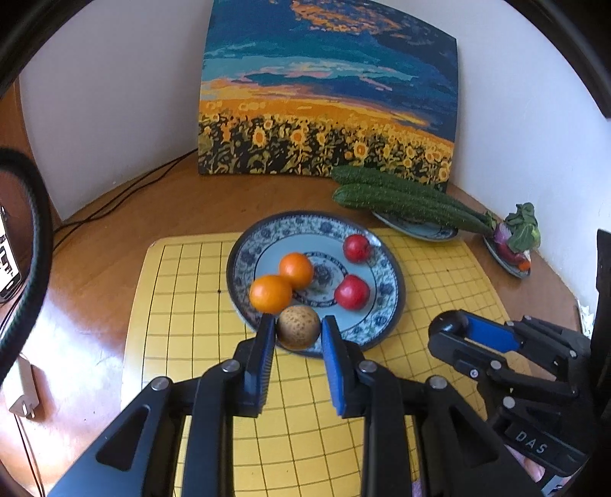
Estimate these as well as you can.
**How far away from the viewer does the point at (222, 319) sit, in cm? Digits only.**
19.4

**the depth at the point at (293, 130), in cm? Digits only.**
33.4

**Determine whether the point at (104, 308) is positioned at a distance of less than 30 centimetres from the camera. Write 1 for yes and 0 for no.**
1

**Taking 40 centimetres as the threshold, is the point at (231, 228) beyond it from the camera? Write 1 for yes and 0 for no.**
0

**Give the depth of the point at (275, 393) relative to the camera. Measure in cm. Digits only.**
15.8

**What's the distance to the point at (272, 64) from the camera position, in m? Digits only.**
0.273

